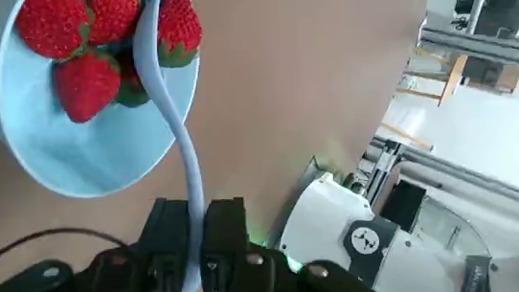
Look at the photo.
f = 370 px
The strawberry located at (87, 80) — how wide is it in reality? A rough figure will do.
32 mm.
